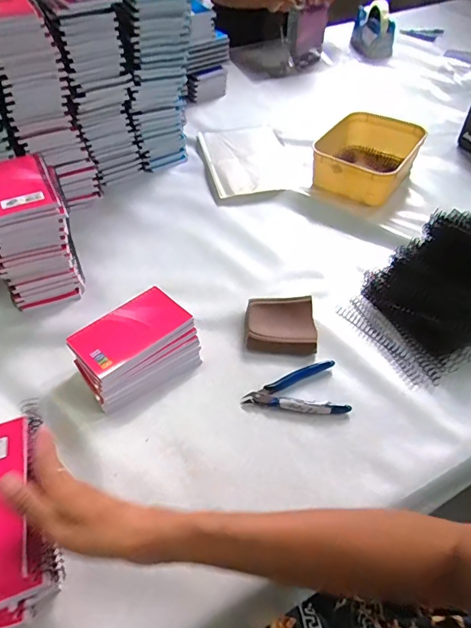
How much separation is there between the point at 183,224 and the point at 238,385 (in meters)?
0.349

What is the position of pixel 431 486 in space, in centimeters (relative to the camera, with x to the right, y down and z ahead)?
(19.7, 17.5, 42.2)

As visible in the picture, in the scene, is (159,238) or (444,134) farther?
(444,134)

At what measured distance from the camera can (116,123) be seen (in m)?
0.769

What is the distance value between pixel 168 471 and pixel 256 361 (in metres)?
0.172

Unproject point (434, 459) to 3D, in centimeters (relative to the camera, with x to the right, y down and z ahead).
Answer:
(20.8, 15.3, 43.8)

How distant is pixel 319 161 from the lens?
29.91 inches

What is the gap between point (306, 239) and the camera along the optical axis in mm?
712

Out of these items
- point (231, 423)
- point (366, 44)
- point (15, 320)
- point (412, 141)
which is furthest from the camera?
point (366, 44)

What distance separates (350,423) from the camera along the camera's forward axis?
0.466 meters

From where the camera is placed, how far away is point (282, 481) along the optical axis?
42.7 cm

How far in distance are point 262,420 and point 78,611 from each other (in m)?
0.244

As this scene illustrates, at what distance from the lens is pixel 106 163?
0.807 m

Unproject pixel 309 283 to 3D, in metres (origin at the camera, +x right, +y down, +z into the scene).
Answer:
(0.111, -0.045, 0.641)

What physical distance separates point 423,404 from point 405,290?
0.162 metres

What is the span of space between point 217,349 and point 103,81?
19.33 inches

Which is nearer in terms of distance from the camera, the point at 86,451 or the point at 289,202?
the point at 86,451

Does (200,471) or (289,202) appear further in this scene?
(289,202)

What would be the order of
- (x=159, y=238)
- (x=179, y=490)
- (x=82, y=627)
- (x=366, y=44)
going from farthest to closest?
(x=366, y=44), (x=159, y=238), (x=179, y=490), (x=82, y=627)

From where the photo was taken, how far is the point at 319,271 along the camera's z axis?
0.666 m

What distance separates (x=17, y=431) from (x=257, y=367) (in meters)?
0.272

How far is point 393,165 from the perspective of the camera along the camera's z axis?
84.0 cm

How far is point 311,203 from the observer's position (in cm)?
76.9
